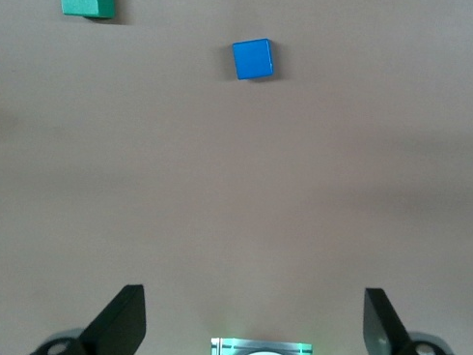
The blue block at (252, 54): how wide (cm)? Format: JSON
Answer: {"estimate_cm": 5.2}
